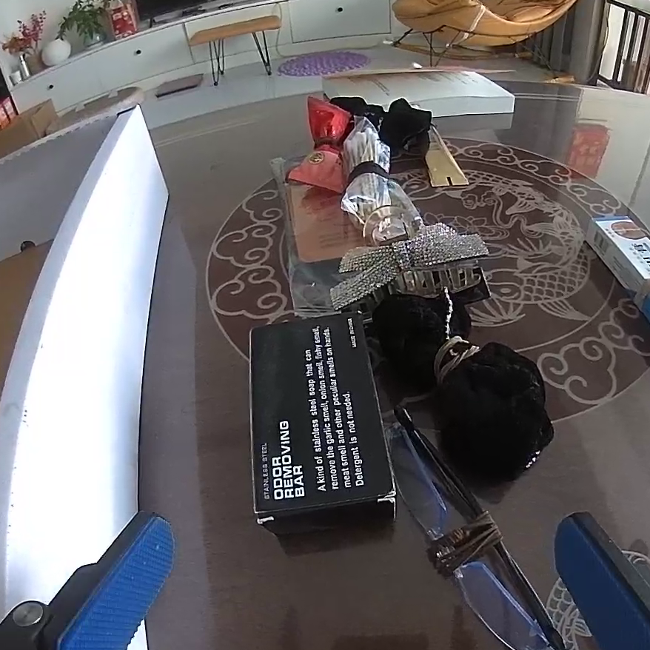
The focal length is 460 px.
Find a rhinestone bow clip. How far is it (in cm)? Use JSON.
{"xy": [409, 266], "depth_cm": 23.6}
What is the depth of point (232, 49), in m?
2.047
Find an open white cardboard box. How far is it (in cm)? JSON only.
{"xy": [2, 347], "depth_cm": 28.6}
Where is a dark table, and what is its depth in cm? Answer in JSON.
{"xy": [631, 184], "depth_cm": 37.5}
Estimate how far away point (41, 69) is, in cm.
182.1
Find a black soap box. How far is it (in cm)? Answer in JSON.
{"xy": [317, 417], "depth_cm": 20.1}
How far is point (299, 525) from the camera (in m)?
0.189
